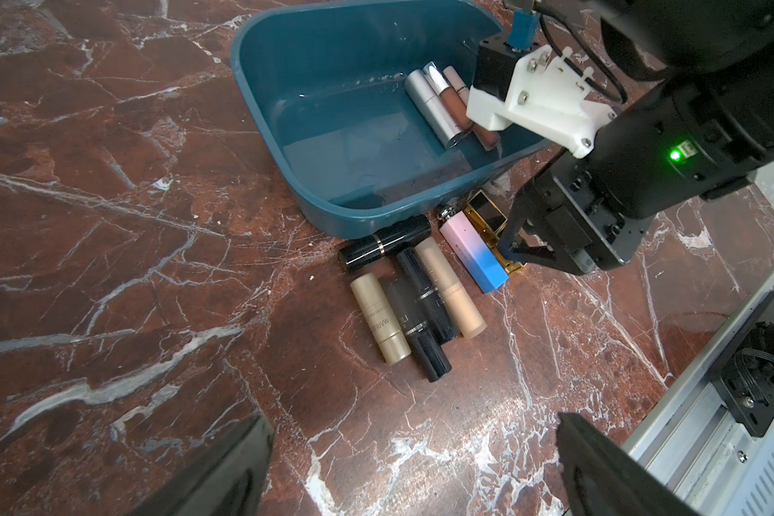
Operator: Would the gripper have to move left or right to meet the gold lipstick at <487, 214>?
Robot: right
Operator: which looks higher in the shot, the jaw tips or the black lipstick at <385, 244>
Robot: the black lipstick at <385, 244>
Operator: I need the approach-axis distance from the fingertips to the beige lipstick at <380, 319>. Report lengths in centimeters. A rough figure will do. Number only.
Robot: 11
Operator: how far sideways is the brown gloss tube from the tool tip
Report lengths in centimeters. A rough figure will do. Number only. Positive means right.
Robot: 4
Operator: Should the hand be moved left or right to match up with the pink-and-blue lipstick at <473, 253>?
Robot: right
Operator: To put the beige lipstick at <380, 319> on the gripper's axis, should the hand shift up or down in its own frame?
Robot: down
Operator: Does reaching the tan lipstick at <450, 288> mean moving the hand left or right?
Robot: right
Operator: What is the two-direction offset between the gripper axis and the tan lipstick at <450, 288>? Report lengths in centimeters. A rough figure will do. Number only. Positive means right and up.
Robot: [3, -4]
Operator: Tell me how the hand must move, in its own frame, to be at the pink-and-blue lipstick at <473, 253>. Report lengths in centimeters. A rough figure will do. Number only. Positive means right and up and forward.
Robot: [5, -2, 17]
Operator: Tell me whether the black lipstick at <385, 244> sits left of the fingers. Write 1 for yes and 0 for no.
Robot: 1
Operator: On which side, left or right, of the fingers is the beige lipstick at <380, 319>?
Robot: left
